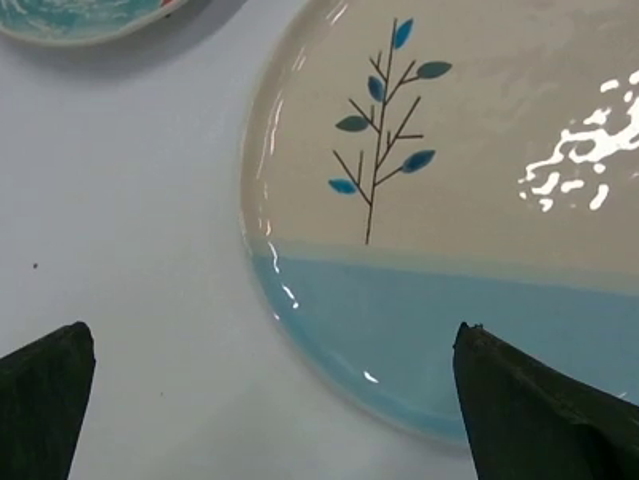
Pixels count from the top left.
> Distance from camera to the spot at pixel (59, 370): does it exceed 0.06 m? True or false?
True.
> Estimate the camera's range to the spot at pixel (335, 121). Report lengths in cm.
Roughly 26.8 cm.
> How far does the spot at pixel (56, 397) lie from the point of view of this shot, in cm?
Roughly 12.5 cm.
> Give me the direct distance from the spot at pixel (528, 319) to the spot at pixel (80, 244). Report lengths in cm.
Roughly 21.6 cm.
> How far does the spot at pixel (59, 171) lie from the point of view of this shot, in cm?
Roughly 32.1 cm.
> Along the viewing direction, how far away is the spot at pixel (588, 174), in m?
Roughly 0.233 m.
